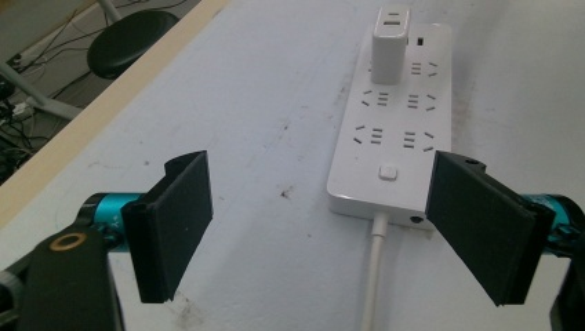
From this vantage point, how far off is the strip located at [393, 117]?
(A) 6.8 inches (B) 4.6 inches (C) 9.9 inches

C

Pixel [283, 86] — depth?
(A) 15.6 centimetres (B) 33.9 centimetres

B

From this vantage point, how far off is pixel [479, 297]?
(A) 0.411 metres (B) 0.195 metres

B

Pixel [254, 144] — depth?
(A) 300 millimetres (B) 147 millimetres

A

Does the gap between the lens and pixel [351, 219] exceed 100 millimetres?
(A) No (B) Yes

B

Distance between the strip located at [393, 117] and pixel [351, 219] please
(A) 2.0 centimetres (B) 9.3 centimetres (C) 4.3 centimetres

B

